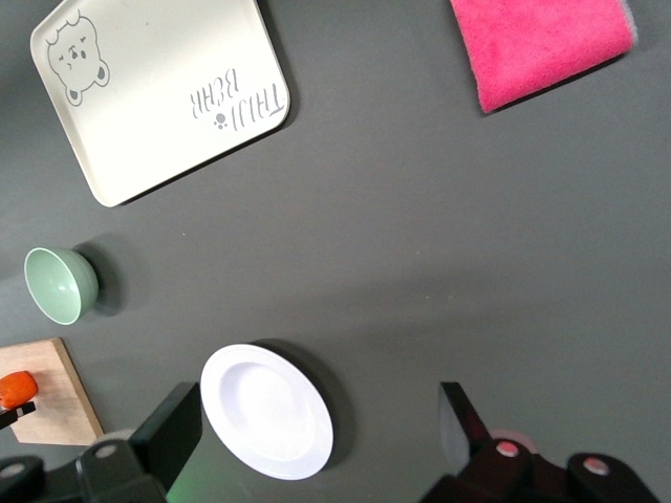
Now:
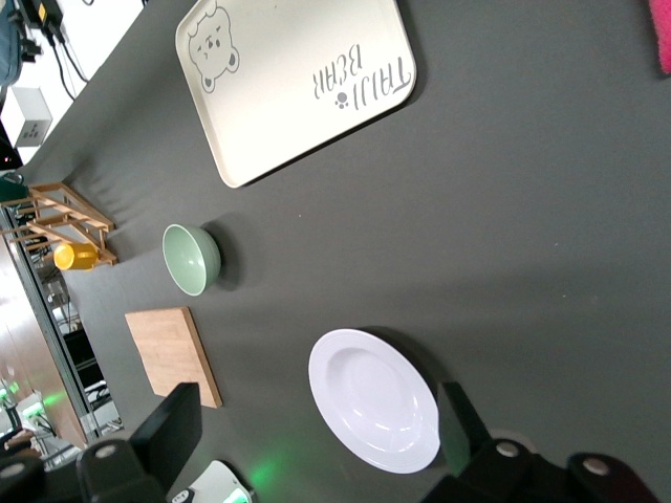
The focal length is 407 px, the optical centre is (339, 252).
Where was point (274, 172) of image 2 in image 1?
[153, 190]
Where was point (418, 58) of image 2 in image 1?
[291, 85]
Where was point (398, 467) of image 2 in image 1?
[295, 474]
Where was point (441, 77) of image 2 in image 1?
[312, 103]
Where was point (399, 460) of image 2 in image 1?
[296, 467]
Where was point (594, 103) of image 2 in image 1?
[438, 133]
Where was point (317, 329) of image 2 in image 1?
[207, 348]
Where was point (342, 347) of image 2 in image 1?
[234, 363]
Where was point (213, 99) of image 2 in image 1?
[80, 112]
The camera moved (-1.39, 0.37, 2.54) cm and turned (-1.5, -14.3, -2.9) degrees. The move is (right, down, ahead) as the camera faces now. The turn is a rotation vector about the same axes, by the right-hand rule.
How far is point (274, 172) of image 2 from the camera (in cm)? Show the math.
In image 1: (153, 190)
Lens distortion: small
Corrected for the turn = (153, 190) rotated by (1.5, 14.3, 2.9) degrees = (268, 178)
Parallax in x = 268 - 274 = -6 px, too small to triangulate
Estimated depth: about 60.0 cm
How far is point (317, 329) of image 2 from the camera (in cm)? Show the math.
In image 1: (207, 348)
Lens distortion: small
Corrected for the turn = (207, 348) rotated by (1.5, 14.3, 2.9) degrees = (309, 329)
Parallax in x = 309 - 317 = -8 px, too small to triangulate
Estimated depth: about 63.8 cm
